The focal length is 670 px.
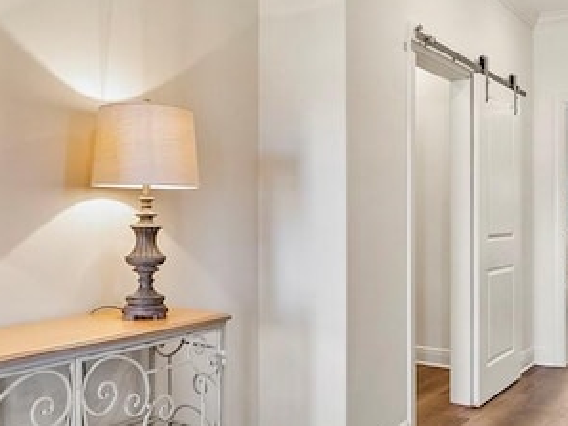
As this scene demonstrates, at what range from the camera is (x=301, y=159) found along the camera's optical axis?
286cm

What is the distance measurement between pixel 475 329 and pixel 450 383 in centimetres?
46

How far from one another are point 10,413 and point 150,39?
1.36 metres

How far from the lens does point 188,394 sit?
2.59 metres

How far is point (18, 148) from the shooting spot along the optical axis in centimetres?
202

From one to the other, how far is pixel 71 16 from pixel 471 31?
8.61ft

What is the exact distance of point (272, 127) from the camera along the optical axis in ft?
9.66

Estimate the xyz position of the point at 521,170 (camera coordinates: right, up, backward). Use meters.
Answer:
(1.69, 0.30, -4.75)

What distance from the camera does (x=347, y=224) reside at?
2.75 meters

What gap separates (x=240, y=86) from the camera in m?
2.87

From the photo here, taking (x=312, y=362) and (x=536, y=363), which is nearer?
(x=312, y=362)

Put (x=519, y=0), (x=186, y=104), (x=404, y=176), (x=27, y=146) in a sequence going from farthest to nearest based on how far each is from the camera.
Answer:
(x=519, y=0) > (x=404, y=176) > (x=186, y=104) > (x=27, y=146)

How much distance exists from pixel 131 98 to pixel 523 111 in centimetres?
339

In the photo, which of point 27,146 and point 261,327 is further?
point 261,327

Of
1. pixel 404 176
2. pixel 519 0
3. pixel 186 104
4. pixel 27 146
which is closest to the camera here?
pixel 27 146

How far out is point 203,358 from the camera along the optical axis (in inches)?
102

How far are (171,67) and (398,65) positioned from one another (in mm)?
1174

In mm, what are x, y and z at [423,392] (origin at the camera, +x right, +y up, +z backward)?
(881, -1132, -4246)

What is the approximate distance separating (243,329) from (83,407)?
1139 mm

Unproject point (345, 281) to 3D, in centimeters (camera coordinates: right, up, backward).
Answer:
(25, -28, -274)

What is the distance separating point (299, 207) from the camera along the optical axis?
9.41 feet

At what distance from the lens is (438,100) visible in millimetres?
4895

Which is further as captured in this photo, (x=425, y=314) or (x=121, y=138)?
(x=425, y=314)
